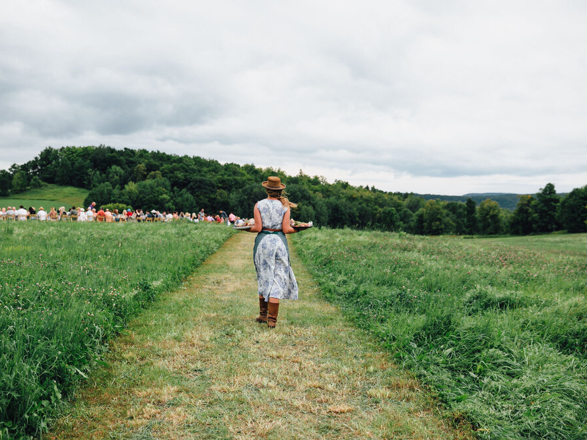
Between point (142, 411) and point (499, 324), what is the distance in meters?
5.72

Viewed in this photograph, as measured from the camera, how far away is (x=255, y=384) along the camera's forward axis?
444cm

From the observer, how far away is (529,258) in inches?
642

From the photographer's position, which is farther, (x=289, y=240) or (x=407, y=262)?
(x=289, y=240)

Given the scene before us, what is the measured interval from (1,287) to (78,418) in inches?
145

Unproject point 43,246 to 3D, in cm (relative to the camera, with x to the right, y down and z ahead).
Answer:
(-870, 93, 1165)

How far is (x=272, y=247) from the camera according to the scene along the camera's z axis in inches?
268

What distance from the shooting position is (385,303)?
297 inches

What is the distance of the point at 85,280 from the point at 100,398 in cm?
395

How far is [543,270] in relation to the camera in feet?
41.6

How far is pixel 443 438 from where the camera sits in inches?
142

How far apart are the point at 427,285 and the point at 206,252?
9.94 m

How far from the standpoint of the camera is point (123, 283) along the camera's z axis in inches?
313

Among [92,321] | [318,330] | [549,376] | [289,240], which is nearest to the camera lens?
[549,376]

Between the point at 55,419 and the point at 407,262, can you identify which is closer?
the point at 55,419

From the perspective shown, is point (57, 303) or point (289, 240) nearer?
point (57, 303)

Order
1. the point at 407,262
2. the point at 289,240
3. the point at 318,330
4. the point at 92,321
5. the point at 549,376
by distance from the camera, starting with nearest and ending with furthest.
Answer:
the point at 549,376
the point at 92,321
the point at 318,330
the point at 407,262
the point at 289,240

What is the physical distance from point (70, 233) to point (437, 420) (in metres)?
17.8

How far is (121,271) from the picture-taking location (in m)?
8.81

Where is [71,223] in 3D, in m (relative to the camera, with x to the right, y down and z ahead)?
(-14.84, 0.28, 22.46)

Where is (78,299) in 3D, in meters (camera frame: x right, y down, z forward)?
(-3.80, 1.42, 5.95)

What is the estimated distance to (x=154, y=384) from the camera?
4346mm

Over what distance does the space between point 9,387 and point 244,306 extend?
501 cm
